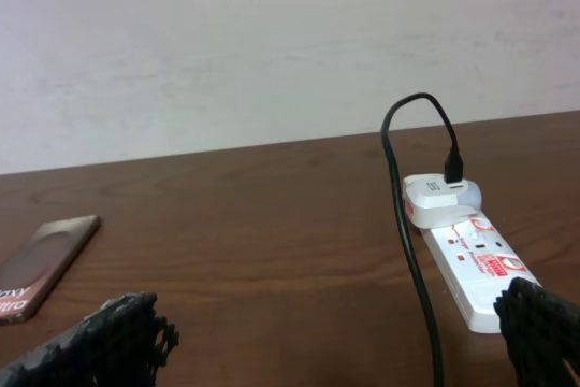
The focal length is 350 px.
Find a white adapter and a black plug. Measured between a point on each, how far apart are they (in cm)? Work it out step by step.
White adapter: at (441, 203), depth ~ 32.8 cm
Black plug: at (453, 161), depth ~ 33.1 cm
Difference in the image plane ~ 4.2 cm
Depth difference = 33.1 - 32.8 = 0.3 cm
Total distance = sqrt(difference in the image plane**2 + depth difference**2) = sqrt(4.2**2 + 0.3**2) = 4.2 cm
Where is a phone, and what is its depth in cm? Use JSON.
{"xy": [12, 295], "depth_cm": 34.1}
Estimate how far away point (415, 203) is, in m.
0.333
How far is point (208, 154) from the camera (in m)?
0.612
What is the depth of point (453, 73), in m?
0.569
